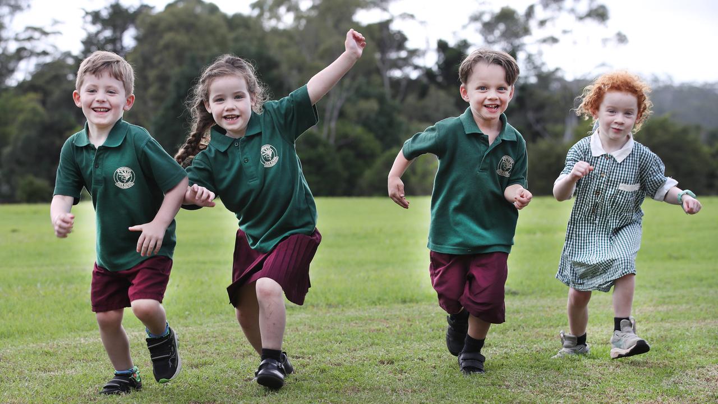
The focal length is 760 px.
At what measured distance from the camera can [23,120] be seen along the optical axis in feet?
132

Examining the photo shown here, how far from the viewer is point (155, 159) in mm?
4121

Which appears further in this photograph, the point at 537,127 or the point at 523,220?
the point at 537,127

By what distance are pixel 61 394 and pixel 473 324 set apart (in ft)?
7.76

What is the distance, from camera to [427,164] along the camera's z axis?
3766 cm

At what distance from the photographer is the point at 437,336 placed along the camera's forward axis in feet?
18.4

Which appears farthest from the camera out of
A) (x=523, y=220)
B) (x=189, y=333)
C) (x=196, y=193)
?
(x=523, y=220)

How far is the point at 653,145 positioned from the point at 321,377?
41.3 m

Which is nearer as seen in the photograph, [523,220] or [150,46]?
[523,220]

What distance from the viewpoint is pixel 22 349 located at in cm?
530

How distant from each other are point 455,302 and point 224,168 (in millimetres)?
1594

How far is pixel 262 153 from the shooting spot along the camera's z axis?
432 cm

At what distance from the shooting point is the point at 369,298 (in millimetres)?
7633

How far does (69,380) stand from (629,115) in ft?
12.3

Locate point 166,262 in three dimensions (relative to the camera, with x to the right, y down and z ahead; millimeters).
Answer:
(-1063, 336, 4211)

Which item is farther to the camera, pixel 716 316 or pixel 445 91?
pixel 445 91

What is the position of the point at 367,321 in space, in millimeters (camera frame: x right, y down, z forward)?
(72, 988, 6324)

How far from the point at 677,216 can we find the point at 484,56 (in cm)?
1560

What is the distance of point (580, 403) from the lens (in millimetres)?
3904

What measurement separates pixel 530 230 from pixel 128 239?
1234cm

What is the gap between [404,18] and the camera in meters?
49.6

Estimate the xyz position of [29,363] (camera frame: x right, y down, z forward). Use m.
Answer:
(-2.11, 1.03, 4.88)

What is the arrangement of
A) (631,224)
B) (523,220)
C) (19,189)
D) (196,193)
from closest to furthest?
(196,193) < (631,224) < (523,220) < (19,189)
